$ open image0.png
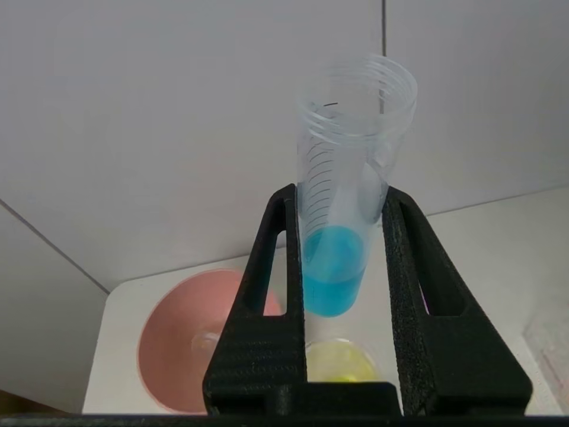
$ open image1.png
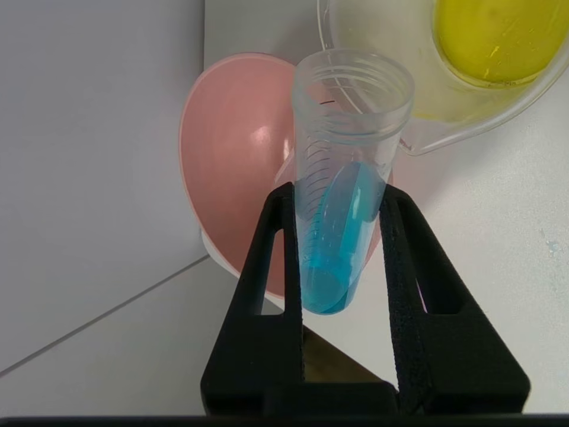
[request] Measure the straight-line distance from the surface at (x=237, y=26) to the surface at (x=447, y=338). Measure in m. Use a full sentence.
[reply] From the surface at (x=237, y=26) to the surface at (x=447, y=338) it is 0.286 m.
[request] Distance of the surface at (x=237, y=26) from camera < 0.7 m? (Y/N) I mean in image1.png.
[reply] Y
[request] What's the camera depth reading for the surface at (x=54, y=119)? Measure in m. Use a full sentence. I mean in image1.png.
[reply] The estimated depth of the surface at (x=54, y=119) from the camera is 0.258 m.
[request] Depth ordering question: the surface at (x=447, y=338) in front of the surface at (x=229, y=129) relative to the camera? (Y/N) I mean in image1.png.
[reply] Y
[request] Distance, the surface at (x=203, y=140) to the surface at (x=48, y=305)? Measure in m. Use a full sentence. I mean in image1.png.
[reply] Measured in 3D, the distance from the surface at (x=203, y=140) to the surface at (x=48, y=305) is 0.188 m.
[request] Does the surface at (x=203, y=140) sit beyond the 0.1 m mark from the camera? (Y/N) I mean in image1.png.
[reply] Y
